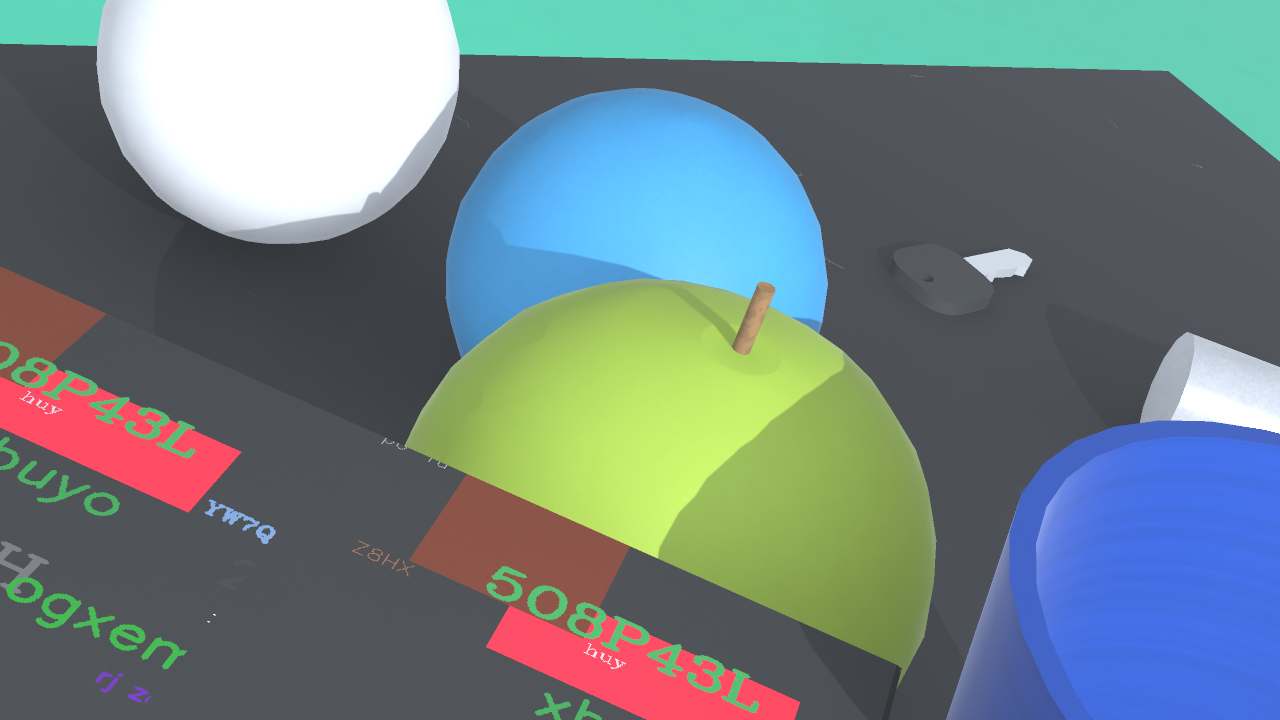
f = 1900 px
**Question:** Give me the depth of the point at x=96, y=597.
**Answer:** 18.2 centimeters

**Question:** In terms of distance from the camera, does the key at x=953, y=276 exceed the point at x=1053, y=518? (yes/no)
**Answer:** Yes

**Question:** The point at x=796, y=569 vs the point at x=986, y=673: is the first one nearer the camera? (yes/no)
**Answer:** No

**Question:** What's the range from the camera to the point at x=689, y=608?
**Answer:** 20.6 centimeters

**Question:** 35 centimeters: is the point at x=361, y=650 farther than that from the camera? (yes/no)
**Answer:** No

